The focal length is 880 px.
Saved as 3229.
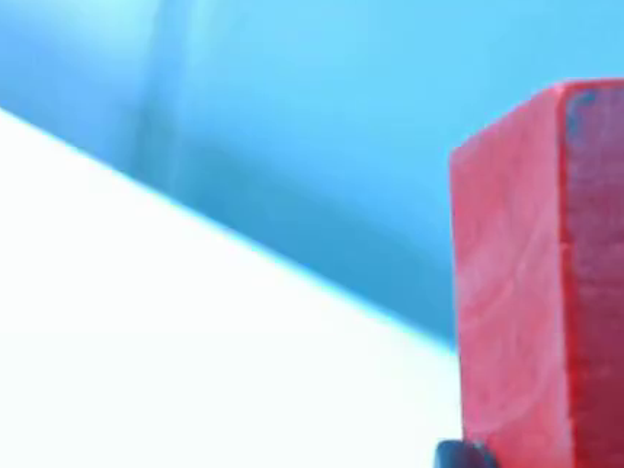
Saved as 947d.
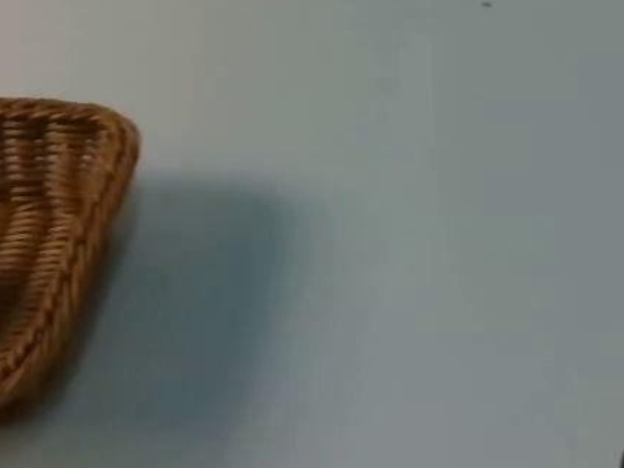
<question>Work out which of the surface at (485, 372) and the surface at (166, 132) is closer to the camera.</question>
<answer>The surface at (485, 372).</answer>
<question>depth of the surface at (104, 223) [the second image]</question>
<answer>0.462 m.</answer>
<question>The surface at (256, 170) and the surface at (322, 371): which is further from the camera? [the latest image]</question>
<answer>The surface at (256, 170).</answer>
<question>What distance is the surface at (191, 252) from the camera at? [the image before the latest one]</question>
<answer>0.481 m.</answer>
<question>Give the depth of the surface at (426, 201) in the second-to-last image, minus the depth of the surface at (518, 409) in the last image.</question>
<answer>0.096 m.</answer>
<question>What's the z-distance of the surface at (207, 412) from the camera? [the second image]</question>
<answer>0.438 m.</answer>
